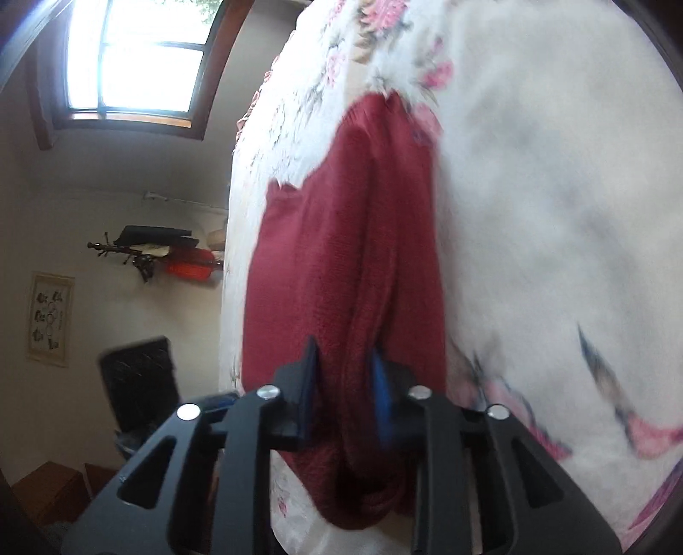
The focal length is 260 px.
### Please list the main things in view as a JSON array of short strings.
["folded dark red cloth", "white floral bedding", "black gripper fingers", "window", "framed picture", "coat rack with hanging items", "black object beside the bed"]

### Can you tell how far the point at (242, 228) is from the camera (cm)? Number only.
83.5

### Say which is more distant from the camera: the point at (162, 130) or the point at (503, 182).
point at (162, 130)

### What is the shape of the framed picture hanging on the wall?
The framed picture is rectangular.

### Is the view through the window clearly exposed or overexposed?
The view through the window is largely overexposed and appears bright white.

### Tell me the distance between the camera and the point at (513, 276). Measure in cm. Number only.
11.0

### Depth estimate for the white bedspread @ (554, 213), please. Measure in cm. Number only.
9.0

